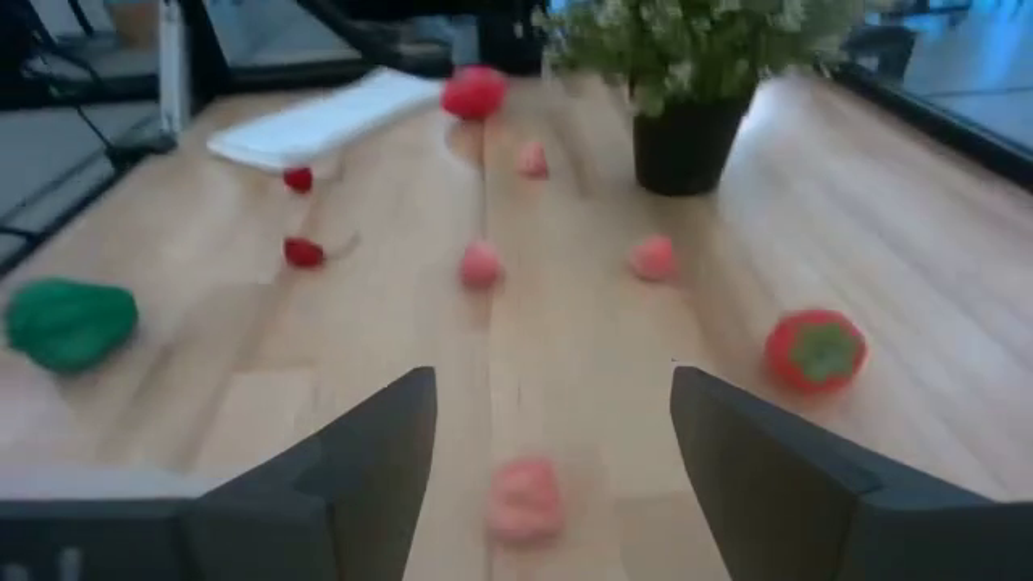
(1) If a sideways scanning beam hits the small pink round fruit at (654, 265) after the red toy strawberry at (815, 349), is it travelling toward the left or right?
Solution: left
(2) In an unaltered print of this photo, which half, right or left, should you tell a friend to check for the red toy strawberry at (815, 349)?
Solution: right
